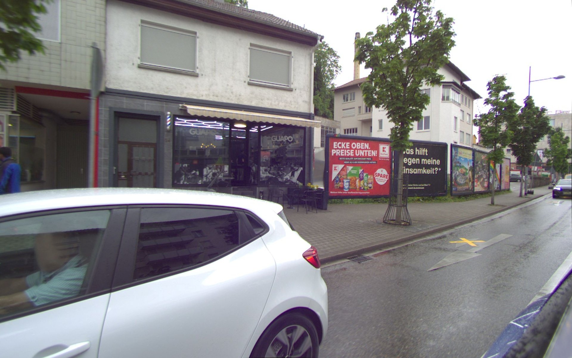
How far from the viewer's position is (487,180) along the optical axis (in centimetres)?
2072

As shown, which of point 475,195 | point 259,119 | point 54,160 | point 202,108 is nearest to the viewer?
point 202,108

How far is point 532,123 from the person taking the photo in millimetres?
20226

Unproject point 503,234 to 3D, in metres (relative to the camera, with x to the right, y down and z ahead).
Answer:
(5.89, 1.51, 7.87)

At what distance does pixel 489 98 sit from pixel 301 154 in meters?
10.8

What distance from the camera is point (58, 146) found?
1311 centimetres

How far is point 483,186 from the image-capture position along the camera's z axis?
65.8 feet

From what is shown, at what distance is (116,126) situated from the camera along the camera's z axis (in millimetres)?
9945

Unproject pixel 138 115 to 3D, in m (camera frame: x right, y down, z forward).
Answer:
(-4.96, -1.99, 10.18)

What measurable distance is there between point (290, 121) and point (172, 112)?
4224 mm

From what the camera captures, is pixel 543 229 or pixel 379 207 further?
pixel 379 207

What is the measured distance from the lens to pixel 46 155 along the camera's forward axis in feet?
38.9

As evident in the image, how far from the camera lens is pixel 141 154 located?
34.2ft

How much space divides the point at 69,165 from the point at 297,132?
10.4m

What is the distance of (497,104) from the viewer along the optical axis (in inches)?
593

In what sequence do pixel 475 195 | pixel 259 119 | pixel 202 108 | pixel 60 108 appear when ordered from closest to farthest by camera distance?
pixel 202 108 → pixel 259 119 → pixel 60 108 → pixel 475 195

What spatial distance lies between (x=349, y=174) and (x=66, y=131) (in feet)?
42.5

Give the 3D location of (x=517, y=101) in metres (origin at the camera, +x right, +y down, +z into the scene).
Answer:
(11.82, -3.59, 14.89)

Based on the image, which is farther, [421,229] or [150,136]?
[150,136]

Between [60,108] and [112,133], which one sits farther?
[60,108]

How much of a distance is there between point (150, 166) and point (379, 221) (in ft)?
26.2

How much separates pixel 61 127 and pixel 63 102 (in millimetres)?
3695

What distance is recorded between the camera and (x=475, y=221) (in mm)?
10176
